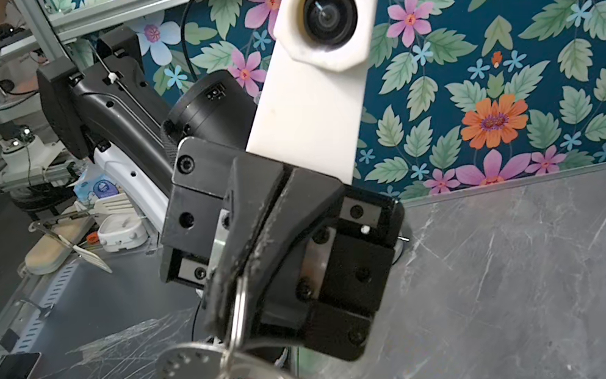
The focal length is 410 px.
the spot at pixel column 155, row 337 depth from viewpoint = 60 centimetres
further back: the spot at pixel column 355, row 294 or the spot at pixel column 145, row 356 = The spot at pixel column 145, row 356
closer: the spot at pixel column 336, row 37 or the spot at pixel column 540, row 91 = The spot at pixel column 336, row 37
estimated depth of the spot at pixel column 495, row 190 = 68 centimetres
